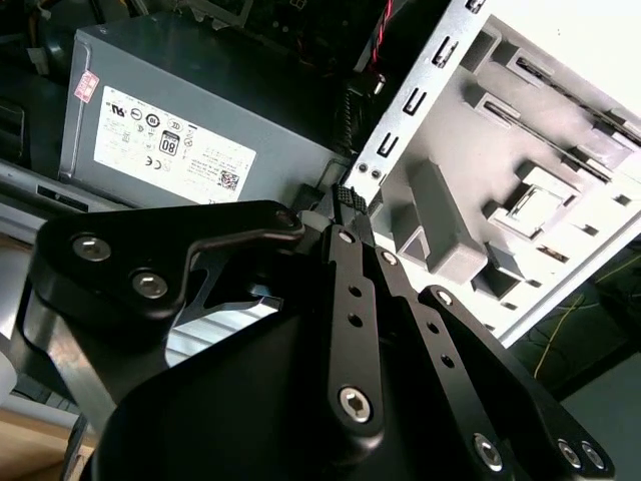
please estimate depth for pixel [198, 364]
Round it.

7 centimetres

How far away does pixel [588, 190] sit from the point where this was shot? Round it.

37 centimetres

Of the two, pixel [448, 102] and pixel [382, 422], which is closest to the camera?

pixel [382, 422]

